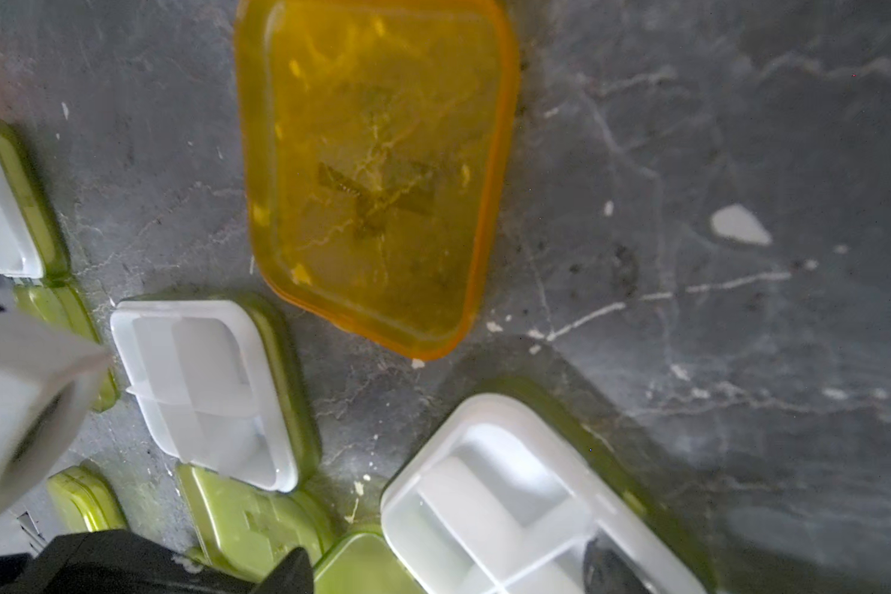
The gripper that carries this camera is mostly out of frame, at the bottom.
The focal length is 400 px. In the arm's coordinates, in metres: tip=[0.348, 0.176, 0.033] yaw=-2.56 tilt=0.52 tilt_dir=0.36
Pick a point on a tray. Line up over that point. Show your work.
Tray: at (513, 525)
Where the gripper would land: (475, 540)
Error right in the picture ≈ 0.007 m
Error up in the picture ≈ 0.001 m
Picture right, in the arm's axes = (cos(yaw), sin(yaw)) = (cos(-2.56), sin(-2.56)) = (-0.836, -0.549)
Picture up, in the arm's axes = (-sin(yaw), cos(yaw)) = (0.549, -0.836)
Move = error right * picture right + error up * picture up = 0.007 * (-0.836, -0.549) + 0.001 * (0.549, -0.836) = (-0.005, -0.005) m
New position = tip + move = (0.348, 0.176) + (-0.005, -0.005) = (0.343, 0.171) m
Distance to move = sqrt((-0.005)^2 + (-0.005)^2) = 0.007 m
Lined up already (within 0.02 m)? 0.007 < 0.02, so yes
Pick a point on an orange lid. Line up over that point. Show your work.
Orange lid: at (375, 182)
Where the gripper would land: (475, 540)
Error right in the picture ≈ -0.037 m
Error up in the picture ≈ 0.079 m
Picture right, in the arm's axes = (cos(yaw), sin(yaw)) = (cos(-2.56), sin(-2.56)) = (-0.836, -0.549)
Picture up, in the arm's axes = (-sin(yaw), cos(yaw)) = (0.549, -0.836)
Move = error right * picture right + error up * picture up = -0.037 * (-0.836, -0.549) + 0.079 * (0.549, -0.836) = (0.074, -0.046) m
New position = tip + move = (0.348, 0.176) + (0.074, -0.046) = (0.422, 0.130) m
Distance to move = sqrt(0.074^2 + (-0.046)^2) = 0.087 m
Lined up already (within 0.02 m)? 0.087 >= 0.02, so no
